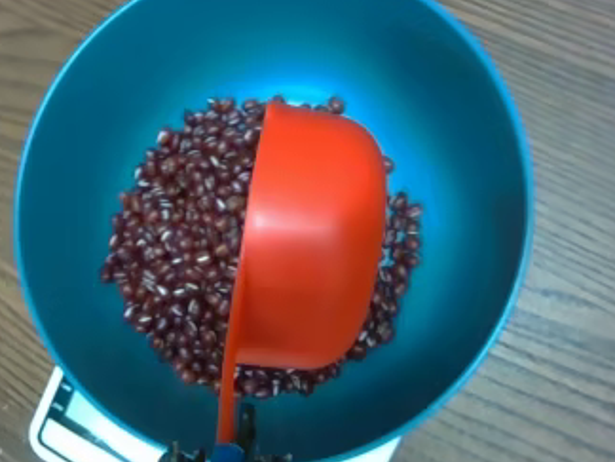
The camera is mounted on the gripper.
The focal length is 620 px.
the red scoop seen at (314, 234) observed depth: 12.6 centimeters
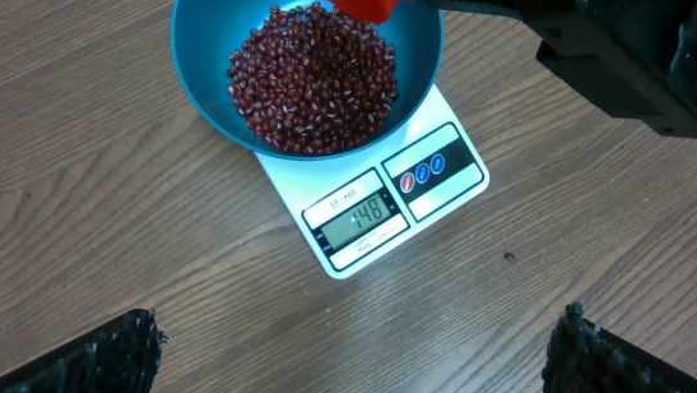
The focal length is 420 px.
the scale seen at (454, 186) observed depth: 32.9 centimeters
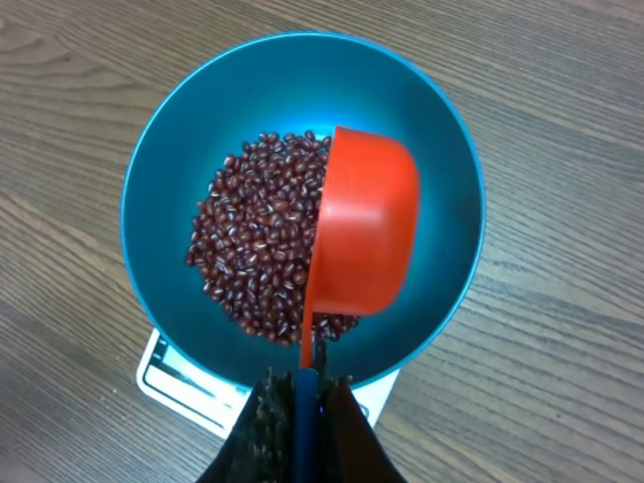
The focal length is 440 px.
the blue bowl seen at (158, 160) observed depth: 22.2 centimeters
